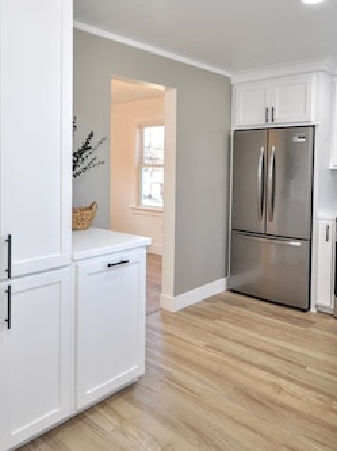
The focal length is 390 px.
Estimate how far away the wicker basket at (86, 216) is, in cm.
260.0
